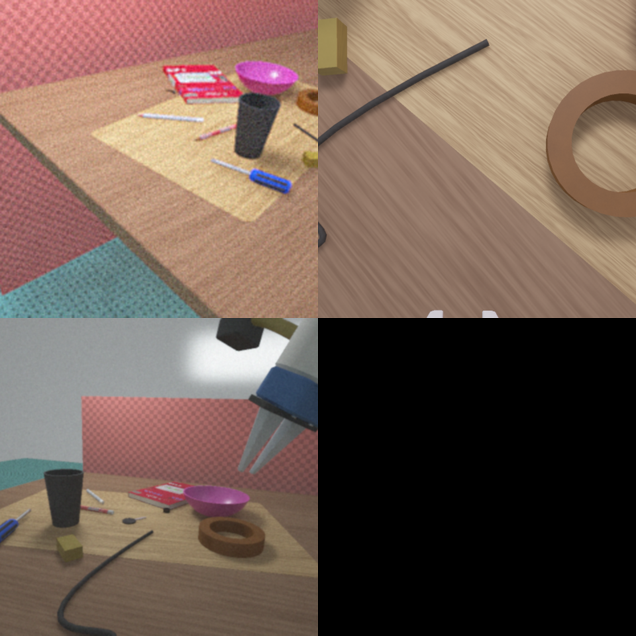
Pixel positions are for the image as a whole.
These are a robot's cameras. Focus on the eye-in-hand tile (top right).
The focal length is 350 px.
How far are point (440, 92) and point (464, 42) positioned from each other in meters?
0.050

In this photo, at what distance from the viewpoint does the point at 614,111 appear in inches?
11.42

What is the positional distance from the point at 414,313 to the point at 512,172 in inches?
5.92

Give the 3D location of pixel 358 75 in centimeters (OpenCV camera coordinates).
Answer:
(-11.2, -7.9, 32.5)

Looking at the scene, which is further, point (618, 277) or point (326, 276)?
point (326, 276)

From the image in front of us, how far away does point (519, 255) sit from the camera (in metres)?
0.293

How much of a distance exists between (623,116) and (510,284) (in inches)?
6.66

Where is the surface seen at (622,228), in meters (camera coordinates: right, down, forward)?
(0.118, 0.057, 0.282)

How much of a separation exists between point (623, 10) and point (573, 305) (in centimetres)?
25.0

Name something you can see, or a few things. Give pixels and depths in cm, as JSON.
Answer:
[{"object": "block", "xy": [329, 46], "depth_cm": 31.1}]

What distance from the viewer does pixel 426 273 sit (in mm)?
303

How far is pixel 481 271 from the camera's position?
0.296 metres

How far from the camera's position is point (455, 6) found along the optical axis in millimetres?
316

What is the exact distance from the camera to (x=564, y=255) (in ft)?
0.944

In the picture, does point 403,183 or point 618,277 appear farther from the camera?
point 403,183

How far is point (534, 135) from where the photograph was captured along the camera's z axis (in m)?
0.298

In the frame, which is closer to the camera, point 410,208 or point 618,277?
point 618,277

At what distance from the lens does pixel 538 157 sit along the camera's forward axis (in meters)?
0.296
